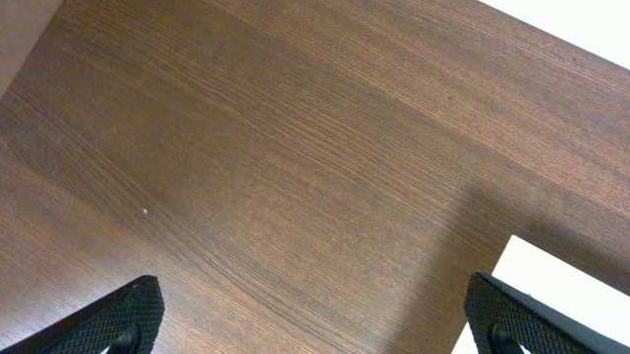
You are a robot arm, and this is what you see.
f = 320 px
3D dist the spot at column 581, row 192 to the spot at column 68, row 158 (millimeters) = 577
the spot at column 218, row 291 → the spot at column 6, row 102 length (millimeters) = 351
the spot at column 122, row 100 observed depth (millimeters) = 383
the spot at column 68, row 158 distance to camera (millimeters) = 379
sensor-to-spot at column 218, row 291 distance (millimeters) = 349
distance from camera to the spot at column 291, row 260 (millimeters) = 347
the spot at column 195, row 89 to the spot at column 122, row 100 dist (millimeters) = 91
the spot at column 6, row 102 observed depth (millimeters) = 393
